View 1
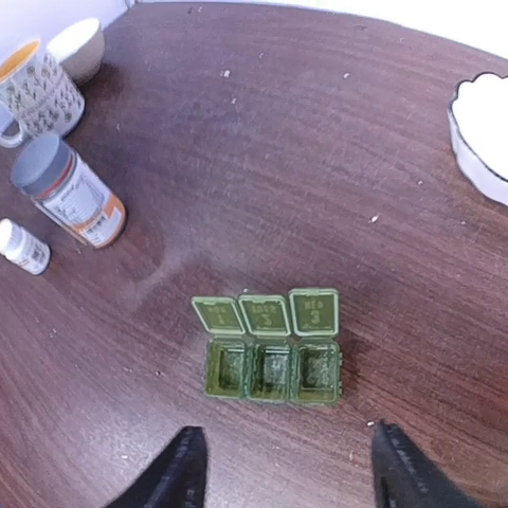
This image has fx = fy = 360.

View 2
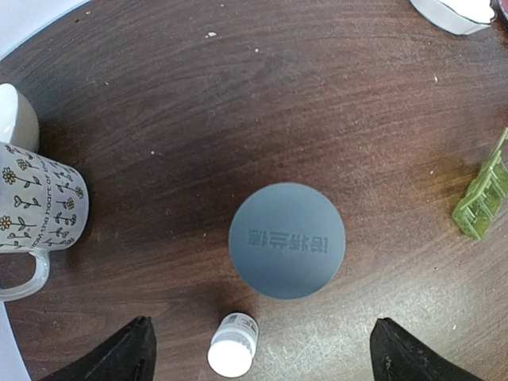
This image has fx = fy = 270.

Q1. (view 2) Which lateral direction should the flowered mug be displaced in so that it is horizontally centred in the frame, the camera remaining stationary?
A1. right

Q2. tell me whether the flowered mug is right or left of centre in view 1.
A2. left

